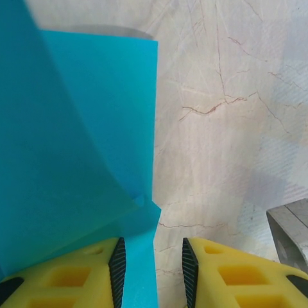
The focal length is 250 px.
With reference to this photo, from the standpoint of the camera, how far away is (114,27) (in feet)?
0.221

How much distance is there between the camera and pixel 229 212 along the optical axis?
0.550 ft

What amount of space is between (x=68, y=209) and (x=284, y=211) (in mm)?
107

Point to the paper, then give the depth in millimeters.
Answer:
(45, 147), 62 millimeters

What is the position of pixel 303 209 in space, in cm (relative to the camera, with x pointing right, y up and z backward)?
(7.3, -2.7, -12.2)

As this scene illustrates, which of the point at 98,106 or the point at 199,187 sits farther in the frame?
the point at 199,187

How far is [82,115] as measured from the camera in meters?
0.066

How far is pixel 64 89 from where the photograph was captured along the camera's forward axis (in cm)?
6.1

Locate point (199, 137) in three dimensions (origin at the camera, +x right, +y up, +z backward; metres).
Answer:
(0.021, 0.007, -0.114)

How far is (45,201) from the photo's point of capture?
0.066m

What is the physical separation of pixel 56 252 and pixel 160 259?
61mm

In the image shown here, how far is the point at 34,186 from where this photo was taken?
6.2 centimetres

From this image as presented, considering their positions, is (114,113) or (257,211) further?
(257,211)

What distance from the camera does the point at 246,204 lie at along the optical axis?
7.43 inches

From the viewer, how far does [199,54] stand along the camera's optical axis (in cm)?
9.8

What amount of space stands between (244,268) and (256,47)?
109 mm

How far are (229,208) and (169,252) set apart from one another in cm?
6.2

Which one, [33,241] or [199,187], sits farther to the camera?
[199,187]
